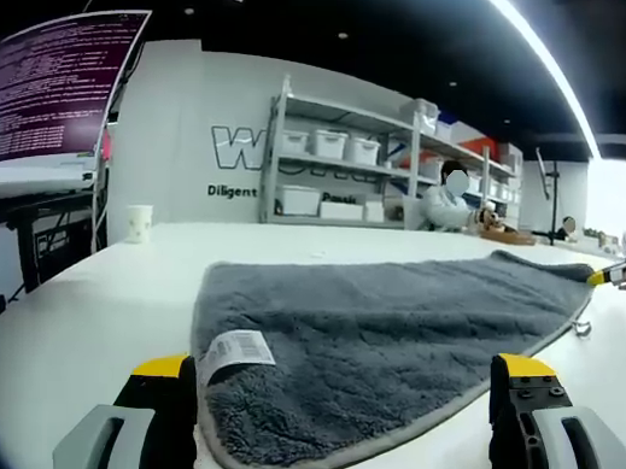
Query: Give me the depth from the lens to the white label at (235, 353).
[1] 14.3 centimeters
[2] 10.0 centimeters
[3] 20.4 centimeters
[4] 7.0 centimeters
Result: 1
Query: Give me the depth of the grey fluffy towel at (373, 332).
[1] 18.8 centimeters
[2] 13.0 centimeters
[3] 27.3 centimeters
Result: 1
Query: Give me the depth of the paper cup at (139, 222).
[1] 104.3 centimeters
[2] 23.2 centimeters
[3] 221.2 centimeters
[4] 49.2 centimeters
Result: 4
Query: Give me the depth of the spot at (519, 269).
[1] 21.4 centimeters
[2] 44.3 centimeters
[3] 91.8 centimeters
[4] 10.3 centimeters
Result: 2
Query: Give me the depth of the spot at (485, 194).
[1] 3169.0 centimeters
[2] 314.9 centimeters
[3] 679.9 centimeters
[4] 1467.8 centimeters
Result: 2
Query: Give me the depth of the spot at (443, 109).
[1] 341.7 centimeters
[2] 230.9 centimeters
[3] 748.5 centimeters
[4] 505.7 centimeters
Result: 1
